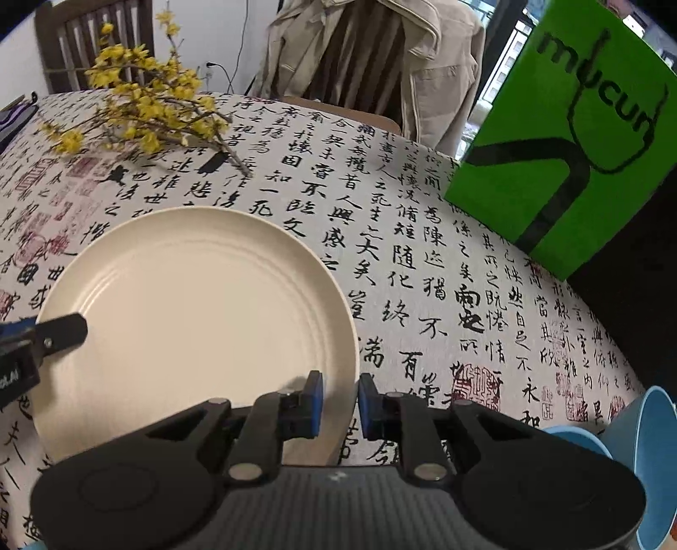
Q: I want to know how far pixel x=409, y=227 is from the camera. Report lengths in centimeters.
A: 27.8 centimeters.
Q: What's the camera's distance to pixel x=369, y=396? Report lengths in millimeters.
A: 110 millimeters.
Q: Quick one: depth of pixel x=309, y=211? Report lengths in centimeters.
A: 25.9 centimeters.
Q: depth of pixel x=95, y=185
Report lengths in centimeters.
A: 22.4 centimeters.
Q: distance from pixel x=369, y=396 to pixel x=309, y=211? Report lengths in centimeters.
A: 19.0 centimeters.
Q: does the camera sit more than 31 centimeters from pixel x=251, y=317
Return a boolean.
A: False
